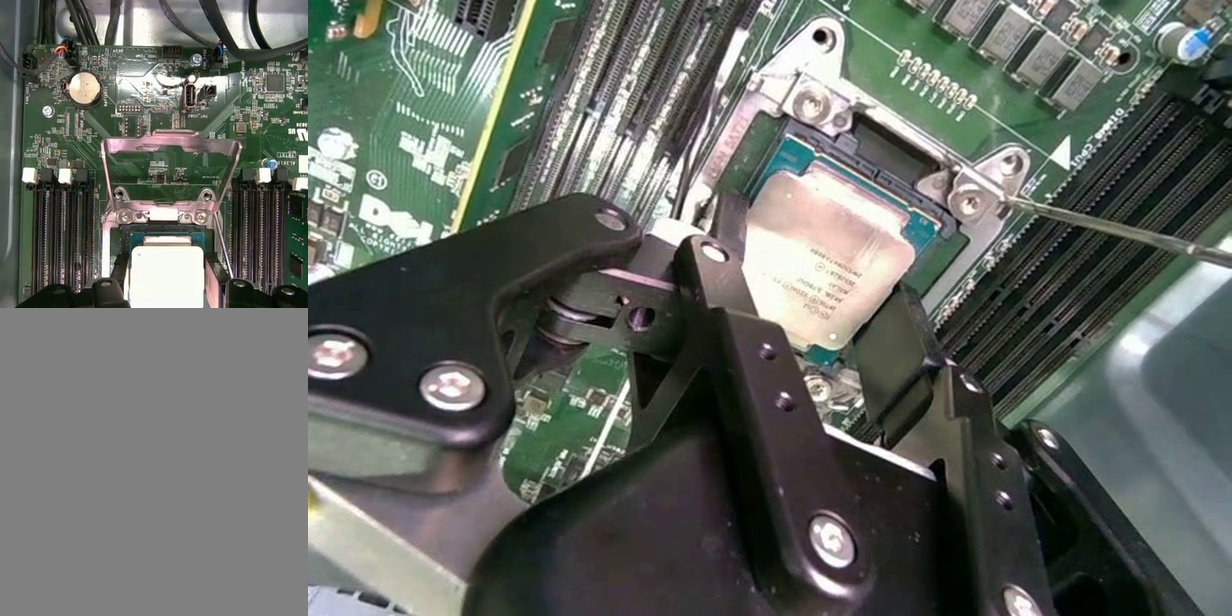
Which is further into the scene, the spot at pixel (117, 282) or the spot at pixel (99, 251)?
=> The spot at pixel (99, 251)
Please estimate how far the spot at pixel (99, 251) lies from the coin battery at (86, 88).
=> 4.1 in
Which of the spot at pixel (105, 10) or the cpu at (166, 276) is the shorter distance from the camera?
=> The cpu at (166, 276)
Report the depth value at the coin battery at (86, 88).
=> 6.3 in
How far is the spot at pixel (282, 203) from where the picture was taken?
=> 6.2 in
